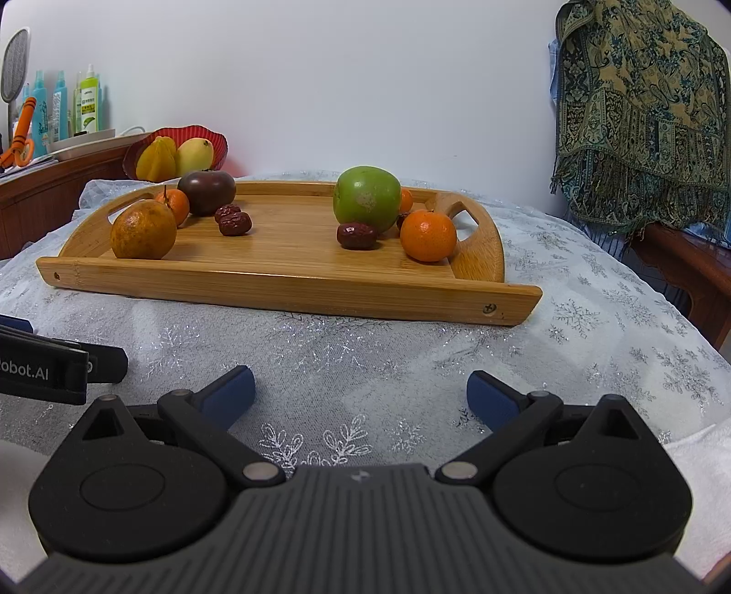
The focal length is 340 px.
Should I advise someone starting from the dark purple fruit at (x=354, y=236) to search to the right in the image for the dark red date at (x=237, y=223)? no
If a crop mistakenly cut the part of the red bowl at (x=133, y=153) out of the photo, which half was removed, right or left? left
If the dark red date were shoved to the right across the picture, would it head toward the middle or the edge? the middle
